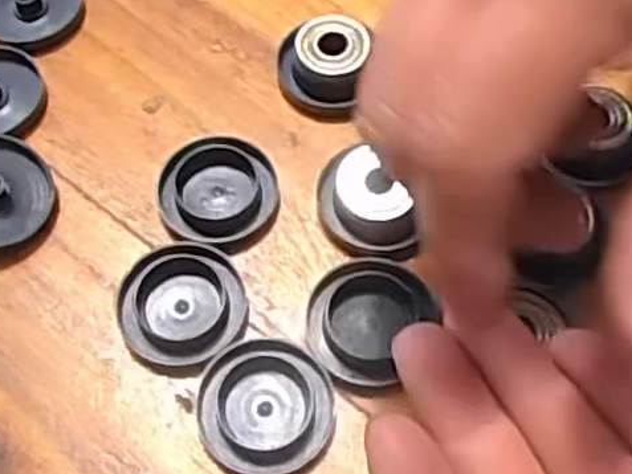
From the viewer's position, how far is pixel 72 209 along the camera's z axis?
0.766 ft

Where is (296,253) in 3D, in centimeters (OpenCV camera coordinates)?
(-0.5, 0.4, 22.8)

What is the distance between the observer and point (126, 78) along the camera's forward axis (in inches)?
10.02

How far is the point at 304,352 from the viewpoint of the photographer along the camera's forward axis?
21.2cm

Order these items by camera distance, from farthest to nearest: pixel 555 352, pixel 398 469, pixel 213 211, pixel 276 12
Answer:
pixel 276 12 → pixel 213 211 → pixel 555 352 → pixel 398 469

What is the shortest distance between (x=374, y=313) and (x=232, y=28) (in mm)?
105

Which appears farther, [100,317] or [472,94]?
[100,317]

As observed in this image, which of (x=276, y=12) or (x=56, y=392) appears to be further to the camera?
(x=276, y=12)

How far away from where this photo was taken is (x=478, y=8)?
0.419ft

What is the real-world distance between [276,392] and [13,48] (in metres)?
0.136

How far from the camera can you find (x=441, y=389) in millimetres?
170

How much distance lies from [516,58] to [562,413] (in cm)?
8.2

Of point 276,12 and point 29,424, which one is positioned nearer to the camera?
point 29,424

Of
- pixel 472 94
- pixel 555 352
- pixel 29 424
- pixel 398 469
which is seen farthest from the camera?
pixel 29 424

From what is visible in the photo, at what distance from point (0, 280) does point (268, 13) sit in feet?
0.381

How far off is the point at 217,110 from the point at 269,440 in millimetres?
99

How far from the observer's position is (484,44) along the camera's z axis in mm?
124

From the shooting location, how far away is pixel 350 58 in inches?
9.41

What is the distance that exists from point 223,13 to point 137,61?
0.032 metres

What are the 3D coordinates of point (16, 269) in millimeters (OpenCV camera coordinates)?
(-80, 9, 225)

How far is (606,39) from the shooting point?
4.63 inches

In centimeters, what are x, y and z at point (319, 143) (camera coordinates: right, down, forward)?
(0.1, -2.7, 24.3)

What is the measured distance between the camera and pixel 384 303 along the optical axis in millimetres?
219
